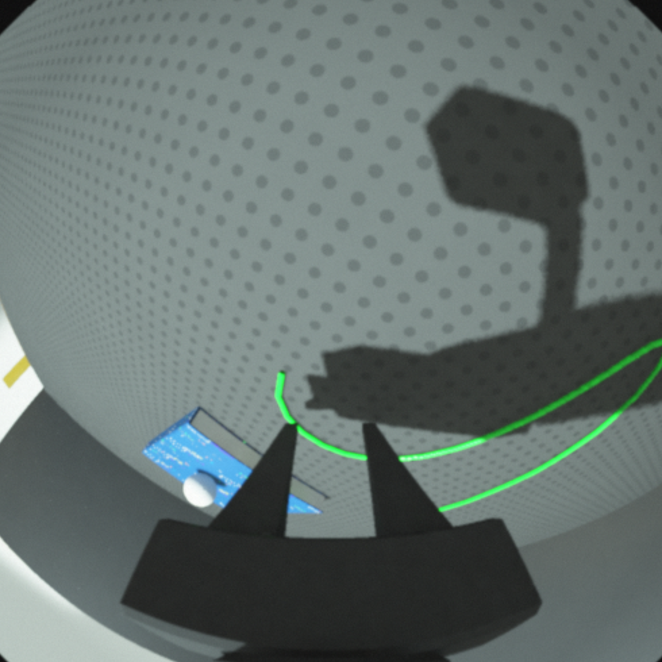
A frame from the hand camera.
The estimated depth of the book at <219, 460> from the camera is 19.8 centimetres.
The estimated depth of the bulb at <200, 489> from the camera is 21.4 centimetres.
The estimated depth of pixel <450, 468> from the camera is 15.6 centimetres.
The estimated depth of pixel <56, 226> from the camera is 12.0 centimetres.
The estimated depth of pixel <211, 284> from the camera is 11.7 centimetres.
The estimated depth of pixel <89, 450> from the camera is 46.2 centimetres.
